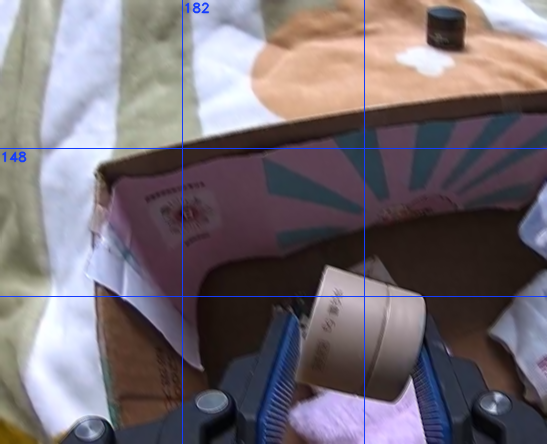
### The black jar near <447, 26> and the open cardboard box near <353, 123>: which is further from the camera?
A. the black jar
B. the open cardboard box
A

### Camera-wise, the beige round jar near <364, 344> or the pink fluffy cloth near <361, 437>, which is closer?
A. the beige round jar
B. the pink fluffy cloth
A

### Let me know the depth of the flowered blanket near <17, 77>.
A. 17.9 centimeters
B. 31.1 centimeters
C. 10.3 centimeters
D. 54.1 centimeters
B

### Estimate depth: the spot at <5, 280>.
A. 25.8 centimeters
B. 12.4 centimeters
A

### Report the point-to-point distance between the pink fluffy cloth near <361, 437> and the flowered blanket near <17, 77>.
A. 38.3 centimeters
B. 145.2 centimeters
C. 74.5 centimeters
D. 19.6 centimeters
A

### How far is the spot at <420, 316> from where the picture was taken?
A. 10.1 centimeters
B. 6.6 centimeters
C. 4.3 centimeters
A

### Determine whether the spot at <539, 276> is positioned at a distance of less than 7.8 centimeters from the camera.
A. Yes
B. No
B

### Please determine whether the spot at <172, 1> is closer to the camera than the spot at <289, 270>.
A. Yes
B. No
B

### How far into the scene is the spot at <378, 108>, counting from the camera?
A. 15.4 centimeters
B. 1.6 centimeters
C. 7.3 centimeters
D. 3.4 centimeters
A

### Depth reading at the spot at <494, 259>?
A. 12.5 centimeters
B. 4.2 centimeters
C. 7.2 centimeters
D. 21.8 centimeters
D

